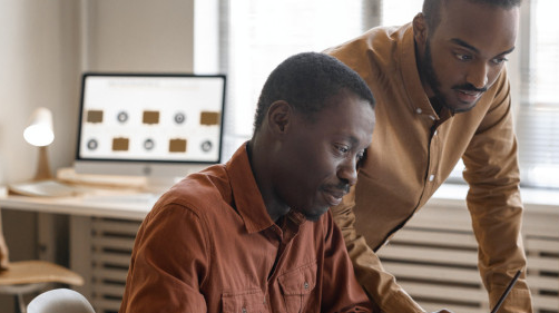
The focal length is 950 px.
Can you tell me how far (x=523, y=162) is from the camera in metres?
4.02

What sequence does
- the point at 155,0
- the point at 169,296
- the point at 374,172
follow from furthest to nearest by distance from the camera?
the point at 155,0, the point at 374,172, the point at 169,296

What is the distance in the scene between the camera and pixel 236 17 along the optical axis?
4601 millimetres

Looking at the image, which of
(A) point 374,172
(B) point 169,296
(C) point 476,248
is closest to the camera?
(B) point 169,296

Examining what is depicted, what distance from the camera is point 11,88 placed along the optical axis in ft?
14.3

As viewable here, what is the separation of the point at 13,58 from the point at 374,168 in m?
3.03

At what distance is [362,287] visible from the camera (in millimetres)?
1685

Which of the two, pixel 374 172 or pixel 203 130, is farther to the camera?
pixel 203 130

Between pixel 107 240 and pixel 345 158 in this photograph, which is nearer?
pixel 345 158

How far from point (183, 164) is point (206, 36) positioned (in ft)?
2.69

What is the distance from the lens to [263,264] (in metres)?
1.47

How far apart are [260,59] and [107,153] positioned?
93 cm

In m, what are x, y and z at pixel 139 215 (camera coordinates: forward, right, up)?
(3.58, -0.53, -0.22)

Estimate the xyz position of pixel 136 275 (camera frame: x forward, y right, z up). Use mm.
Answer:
(1308, -198, -165)

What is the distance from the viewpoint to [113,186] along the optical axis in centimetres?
421

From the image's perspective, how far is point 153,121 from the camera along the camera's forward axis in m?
4.02

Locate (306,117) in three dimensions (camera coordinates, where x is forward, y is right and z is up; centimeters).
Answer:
(139, 4, 6)

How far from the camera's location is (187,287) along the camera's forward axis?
1.28 metres

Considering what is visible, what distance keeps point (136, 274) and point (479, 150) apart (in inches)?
37.5

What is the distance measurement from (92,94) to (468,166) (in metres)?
2.38

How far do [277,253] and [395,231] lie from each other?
0.51 metres

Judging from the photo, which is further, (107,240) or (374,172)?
(107,240)

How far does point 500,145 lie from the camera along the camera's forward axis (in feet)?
6.57
